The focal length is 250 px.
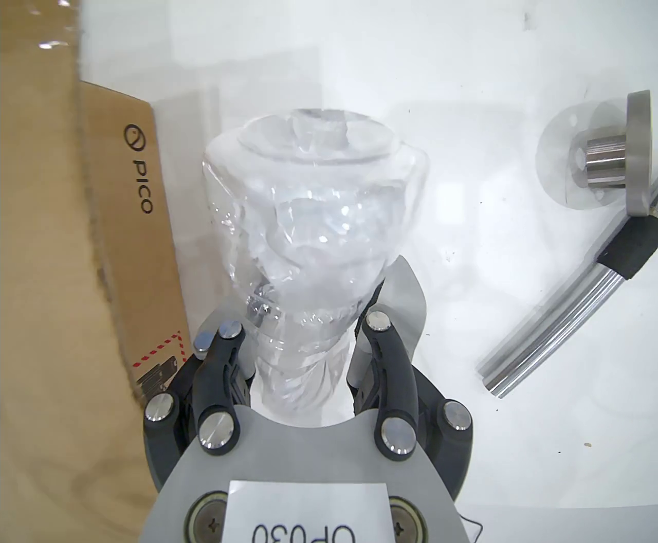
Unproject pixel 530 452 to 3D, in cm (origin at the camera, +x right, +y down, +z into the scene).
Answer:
(17.6, 14.6, 17.2)

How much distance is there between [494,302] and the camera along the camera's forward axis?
15.2cm

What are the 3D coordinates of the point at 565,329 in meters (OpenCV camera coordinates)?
(0.159, 0.039, 0.136)

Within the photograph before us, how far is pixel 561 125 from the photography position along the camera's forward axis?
0.376 feet

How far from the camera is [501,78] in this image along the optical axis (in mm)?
118

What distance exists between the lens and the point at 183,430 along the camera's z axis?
0.07 metres

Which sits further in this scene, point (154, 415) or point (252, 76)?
point (252, 76)

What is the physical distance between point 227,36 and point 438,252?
19.9 cm

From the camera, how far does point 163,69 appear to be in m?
0.18

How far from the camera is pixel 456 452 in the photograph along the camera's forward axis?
2.43 inches

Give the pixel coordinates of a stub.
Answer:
(601,153)

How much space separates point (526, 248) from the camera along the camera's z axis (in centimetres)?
13.7

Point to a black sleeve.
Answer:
(629, 247)

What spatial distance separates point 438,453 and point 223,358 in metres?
0.07

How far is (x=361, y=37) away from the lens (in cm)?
13.3

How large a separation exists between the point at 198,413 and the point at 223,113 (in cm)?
18.6

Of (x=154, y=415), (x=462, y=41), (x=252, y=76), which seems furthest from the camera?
(x=252, y=76)

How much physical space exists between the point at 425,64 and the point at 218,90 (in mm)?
135

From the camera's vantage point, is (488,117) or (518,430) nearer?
(488,117)
